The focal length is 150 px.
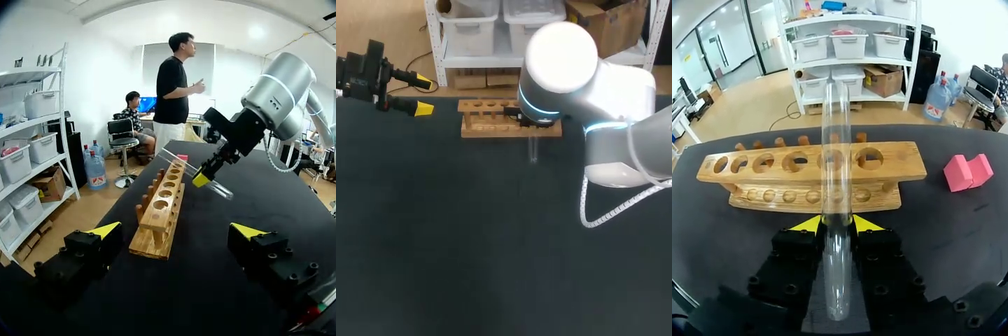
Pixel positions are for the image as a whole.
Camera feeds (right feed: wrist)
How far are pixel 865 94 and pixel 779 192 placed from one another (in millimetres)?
1464

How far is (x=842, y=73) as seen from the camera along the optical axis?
120.5 cm

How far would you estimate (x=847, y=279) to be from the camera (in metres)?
0.079

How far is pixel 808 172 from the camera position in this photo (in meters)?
0.110

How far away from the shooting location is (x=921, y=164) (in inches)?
4.12

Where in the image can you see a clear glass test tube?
[836,175]

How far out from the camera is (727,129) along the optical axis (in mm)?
1599

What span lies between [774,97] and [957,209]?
7.565ft

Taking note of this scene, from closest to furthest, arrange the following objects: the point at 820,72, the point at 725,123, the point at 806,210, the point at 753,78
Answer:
the point at 806,210 → the point at 820,72 → the point at 725,123 → the point at 753,78

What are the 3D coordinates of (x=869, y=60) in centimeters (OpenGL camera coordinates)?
(25.2, 91.3, -99.9)

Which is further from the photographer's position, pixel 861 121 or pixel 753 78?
pixel 753 78

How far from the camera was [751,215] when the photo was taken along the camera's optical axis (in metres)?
0.175

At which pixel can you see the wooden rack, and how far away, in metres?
(812, 164), 0.114 metres

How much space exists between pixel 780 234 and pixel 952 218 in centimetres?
20.8

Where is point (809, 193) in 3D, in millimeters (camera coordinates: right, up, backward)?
(-37, -32, -175)

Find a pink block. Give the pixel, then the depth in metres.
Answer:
(967,171), 0.147 metres

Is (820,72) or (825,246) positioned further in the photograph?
(820,72)

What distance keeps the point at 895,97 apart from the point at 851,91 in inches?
18.72

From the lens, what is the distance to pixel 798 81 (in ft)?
3.833

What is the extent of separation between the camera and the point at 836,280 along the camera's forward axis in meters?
0.077
